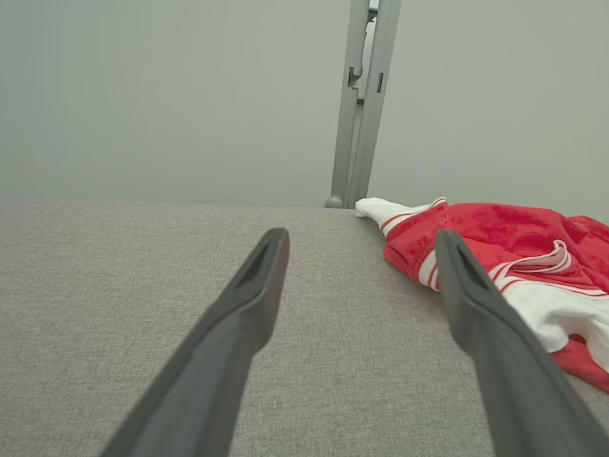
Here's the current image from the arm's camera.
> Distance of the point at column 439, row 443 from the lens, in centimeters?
20.2
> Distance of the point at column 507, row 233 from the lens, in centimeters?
35.7
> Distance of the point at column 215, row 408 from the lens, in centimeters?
6.6
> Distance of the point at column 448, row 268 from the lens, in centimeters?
9.0
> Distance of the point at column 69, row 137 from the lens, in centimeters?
68.7
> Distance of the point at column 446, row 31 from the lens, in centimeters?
62.1
